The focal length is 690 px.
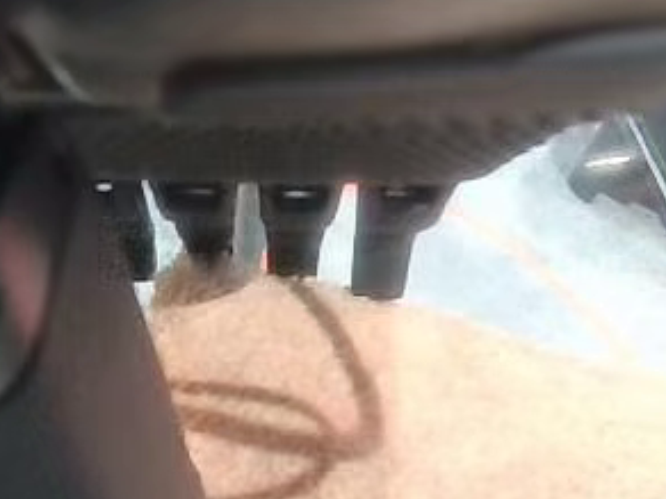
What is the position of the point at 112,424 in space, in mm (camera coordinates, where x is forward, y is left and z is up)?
(69, 23, -18)

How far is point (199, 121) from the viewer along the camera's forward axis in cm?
6.5

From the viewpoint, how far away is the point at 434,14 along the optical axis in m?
0.055

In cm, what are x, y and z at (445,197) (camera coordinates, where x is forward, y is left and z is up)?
(11.5, -1.7, 0.8)

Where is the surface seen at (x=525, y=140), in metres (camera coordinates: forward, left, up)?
(0.074, -0.019, 0.011)

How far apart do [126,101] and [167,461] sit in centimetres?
4.4

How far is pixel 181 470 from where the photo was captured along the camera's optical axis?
0.279 feet

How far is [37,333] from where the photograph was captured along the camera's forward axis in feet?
0.192

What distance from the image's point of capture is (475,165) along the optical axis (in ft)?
0.273

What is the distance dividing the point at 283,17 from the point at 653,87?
0.031 metres

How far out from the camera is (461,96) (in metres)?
0.062

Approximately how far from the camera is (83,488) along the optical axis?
6.6cm

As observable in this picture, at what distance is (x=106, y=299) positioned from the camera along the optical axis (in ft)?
0.229

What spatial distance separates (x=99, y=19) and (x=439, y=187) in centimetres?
6.5

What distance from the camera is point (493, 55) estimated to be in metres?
0.058
